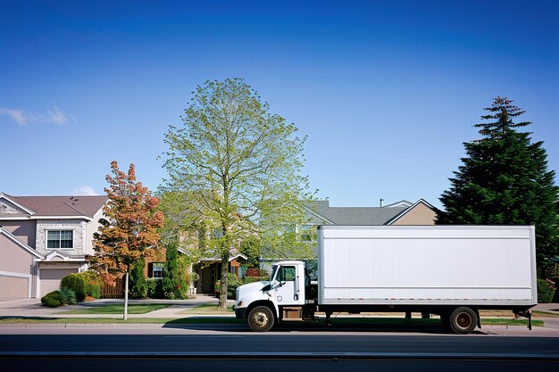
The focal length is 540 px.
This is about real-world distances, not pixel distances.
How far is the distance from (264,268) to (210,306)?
12460 millimetres

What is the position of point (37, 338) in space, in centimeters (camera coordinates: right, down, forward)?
(-821, 519, 1836)

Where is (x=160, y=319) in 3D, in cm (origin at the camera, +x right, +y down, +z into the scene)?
(-548, 616, 2483)

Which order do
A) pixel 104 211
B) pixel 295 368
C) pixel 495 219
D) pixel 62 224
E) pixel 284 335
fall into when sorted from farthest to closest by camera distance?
pixel 62 224, pixel 495 219, pixel 104 211, pixel 284 335, pixel 295 368

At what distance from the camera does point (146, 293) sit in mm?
41438

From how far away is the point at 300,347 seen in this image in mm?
15648

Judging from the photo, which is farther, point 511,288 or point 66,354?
point 511,288

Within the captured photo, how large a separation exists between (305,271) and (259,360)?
8.47 metres

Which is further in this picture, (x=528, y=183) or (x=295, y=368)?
(x=528, y=183)

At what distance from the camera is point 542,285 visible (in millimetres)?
36938

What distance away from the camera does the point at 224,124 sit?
30375 millimetres

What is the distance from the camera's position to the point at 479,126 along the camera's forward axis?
39688 millimetres

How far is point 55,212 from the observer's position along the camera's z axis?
147 ft

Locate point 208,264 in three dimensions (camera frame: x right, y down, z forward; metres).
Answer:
(-5.91, 6.54, 44.94)

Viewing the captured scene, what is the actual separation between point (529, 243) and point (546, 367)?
345 inches

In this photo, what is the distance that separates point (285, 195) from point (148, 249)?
7753mm

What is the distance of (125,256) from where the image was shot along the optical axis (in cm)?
2562

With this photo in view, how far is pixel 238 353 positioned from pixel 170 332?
7.74 m

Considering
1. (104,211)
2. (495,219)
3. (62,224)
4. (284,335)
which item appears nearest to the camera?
(284,335)

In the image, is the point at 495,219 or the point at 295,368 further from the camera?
the point at 495,219

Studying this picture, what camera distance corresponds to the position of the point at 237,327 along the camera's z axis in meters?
22.5

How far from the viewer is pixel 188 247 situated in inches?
1214

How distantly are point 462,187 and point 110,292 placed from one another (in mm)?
27637
